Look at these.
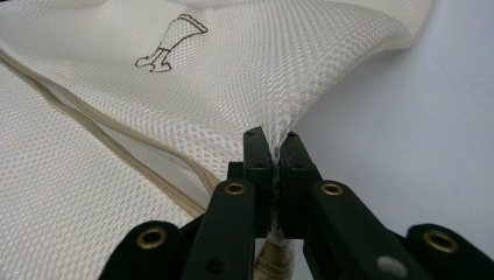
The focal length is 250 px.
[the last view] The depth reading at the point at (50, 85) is 19.9 cm.
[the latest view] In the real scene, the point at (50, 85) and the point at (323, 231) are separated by 23.1 cm, point to point.
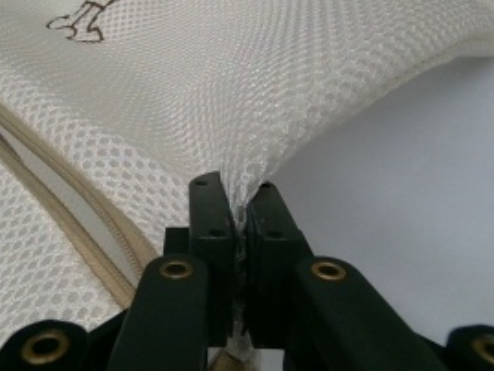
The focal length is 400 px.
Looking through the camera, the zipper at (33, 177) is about 13.1 cm away.
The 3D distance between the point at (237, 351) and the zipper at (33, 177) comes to 9.3 cm.
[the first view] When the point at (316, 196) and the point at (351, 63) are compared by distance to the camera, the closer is the point at (316, 196).
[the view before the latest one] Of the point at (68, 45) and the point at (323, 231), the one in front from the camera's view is the point at (323, 231).
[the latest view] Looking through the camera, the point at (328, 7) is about 16.0 cm away.
